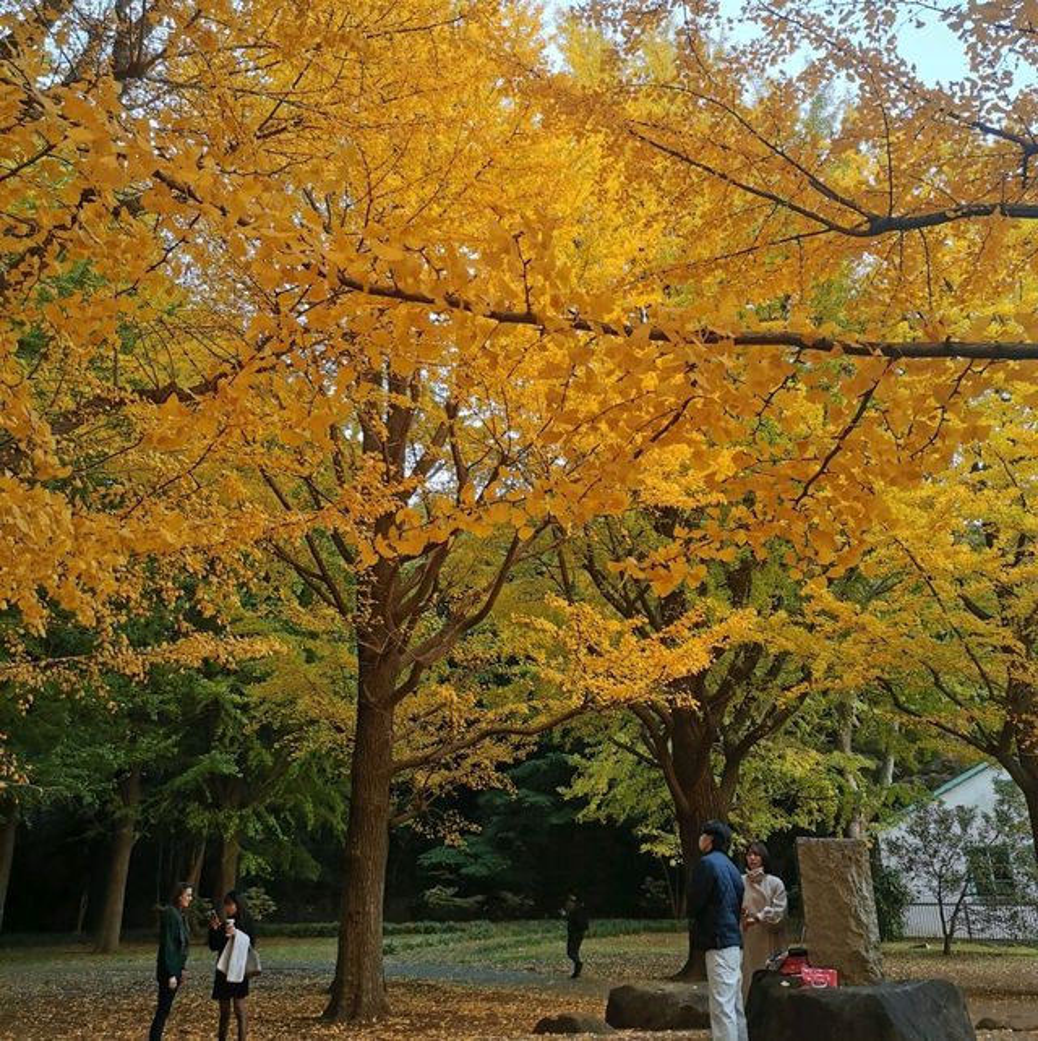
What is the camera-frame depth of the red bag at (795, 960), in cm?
626.2
